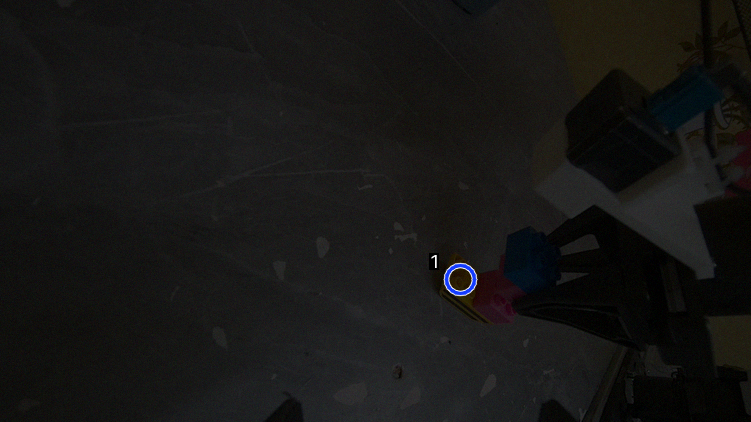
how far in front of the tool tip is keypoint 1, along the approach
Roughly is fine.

14 cm

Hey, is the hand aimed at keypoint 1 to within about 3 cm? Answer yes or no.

No

